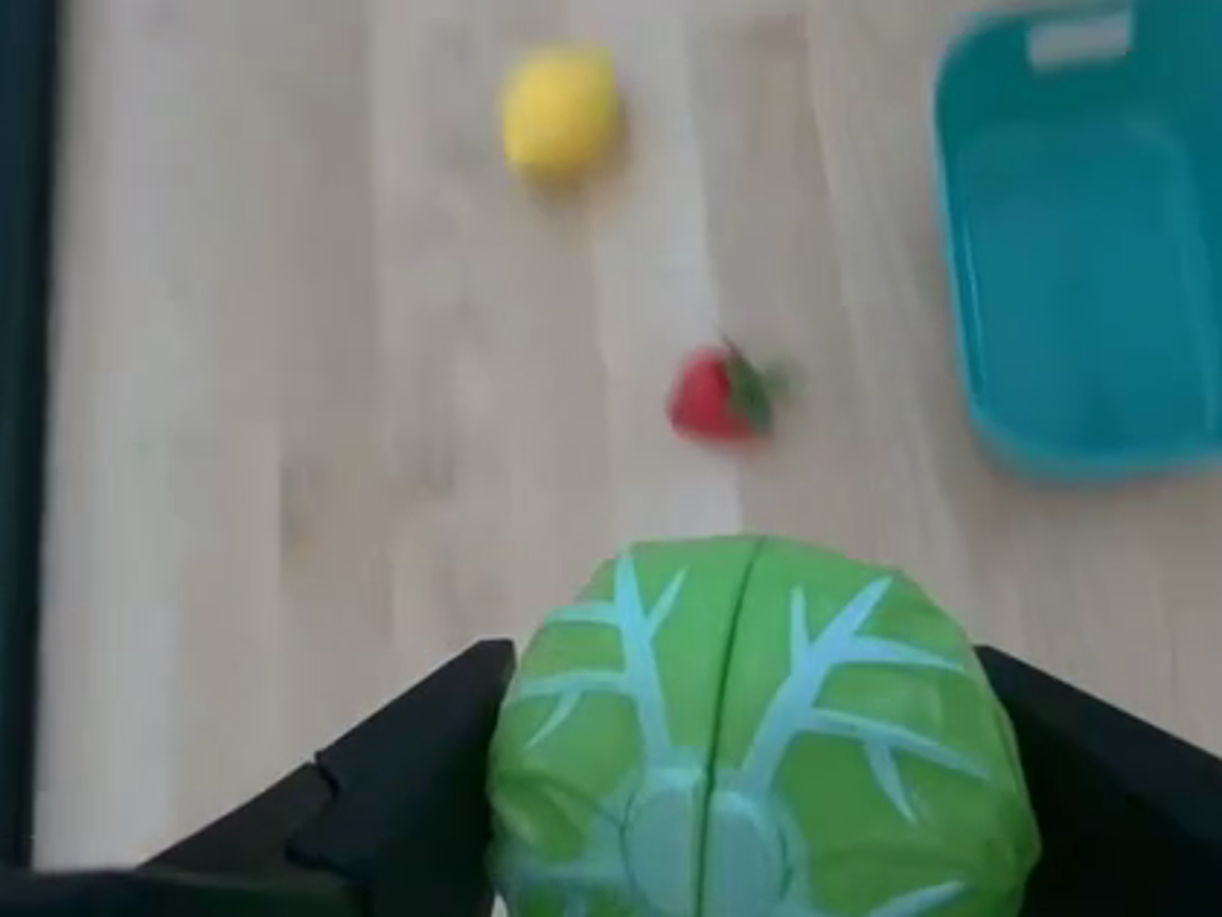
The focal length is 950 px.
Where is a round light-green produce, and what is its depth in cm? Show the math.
Position in the image: (757, 784)
Endpoints: (487, 791), (1025, 791)
Span in the image = 1025 − 487 = 538 px
True span ≈ 4.6 cm
Distance from the camera = focal length × true span / span in the image = 950 × 4.6 / 538 = 8.1 cm
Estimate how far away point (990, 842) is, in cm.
7.6
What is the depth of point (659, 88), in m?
0.39
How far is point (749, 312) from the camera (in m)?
0.36
